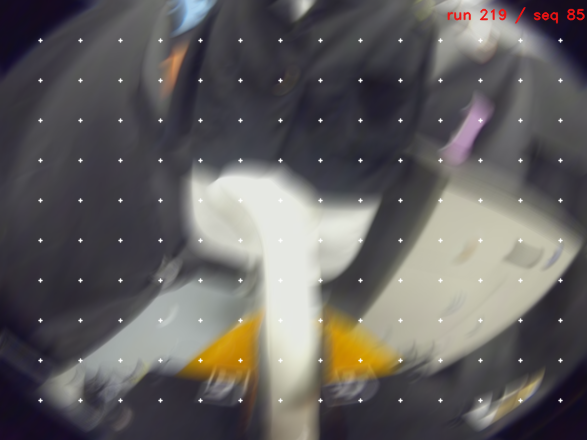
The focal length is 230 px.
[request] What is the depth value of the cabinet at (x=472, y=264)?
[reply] 0.295 metres.
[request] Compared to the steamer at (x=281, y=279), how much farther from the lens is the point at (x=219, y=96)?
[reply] 0.187 metres.
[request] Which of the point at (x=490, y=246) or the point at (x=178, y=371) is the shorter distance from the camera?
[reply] The point at (x=178, y=371).
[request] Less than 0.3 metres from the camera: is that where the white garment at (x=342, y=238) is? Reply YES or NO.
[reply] NO.
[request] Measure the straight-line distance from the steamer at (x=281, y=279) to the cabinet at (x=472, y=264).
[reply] 0.354 metres.
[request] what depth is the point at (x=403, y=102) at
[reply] 0.274 metres.
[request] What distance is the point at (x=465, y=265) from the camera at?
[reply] 0.299 metres.
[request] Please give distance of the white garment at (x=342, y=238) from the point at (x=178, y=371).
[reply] 0.358 metres.
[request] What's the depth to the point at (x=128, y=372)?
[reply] 0.768 metres.
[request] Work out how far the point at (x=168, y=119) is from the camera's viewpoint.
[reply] 0.342 metres.
